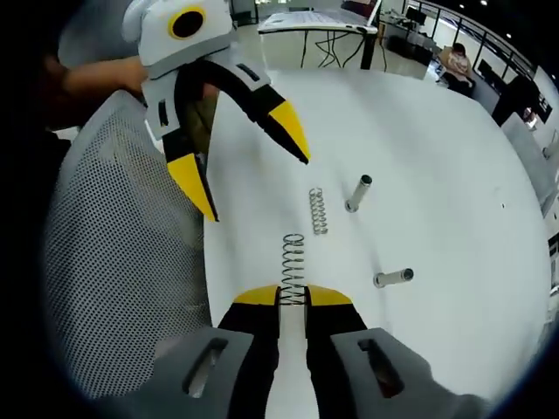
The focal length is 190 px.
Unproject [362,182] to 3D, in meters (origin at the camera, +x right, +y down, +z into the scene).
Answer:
(0.071, -0.022, 0.162)

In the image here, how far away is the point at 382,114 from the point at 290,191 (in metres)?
0.253

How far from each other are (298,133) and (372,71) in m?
0.510

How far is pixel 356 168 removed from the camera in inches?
9.29

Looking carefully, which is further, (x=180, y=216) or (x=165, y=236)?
(x=180, y=216)

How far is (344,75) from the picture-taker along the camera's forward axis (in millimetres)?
375

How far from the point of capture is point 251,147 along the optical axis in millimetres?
262

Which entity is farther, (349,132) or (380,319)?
(349,132)

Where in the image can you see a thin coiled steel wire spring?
(293,261)

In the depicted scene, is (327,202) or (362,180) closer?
(362,180)

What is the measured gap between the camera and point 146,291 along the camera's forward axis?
0.134 meters

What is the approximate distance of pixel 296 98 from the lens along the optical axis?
31.9cm

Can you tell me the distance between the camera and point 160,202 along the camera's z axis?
0.601 feet

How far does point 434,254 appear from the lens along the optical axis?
17.6cm

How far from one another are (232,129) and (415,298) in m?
0.359

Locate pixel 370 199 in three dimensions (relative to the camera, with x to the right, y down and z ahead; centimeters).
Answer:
(10.5, -0.8, 21.5)

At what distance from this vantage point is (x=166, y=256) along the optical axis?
0.575 feet

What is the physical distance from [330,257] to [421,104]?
1.520 ft
